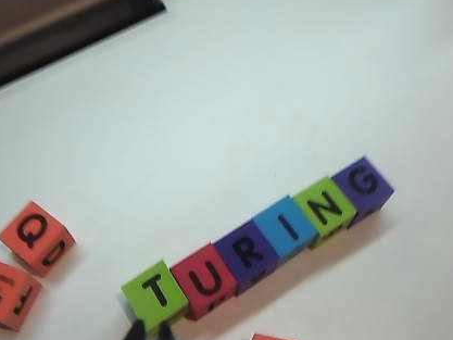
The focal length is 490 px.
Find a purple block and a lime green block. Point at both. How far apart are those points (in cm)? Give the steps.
Purple block: pixel (246, 250), depth ~ 50.4 cm
Lime green block: pixel (153, 293), depth ~ 48.6 cm
Offset in the image plane ~ 10.0 cm
Depth offset = 50.4 - 48.6 = 1.8 cm
Straight-line distance = sqrt(offset in the image plane**2 + depth offset**2) = sqrt(10.0**2 + 1.8**2) = 10.2 cm
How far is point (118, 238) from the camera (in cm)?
56.5
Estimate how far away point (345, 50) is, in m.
0.684
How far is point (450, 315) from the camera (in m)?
0.520
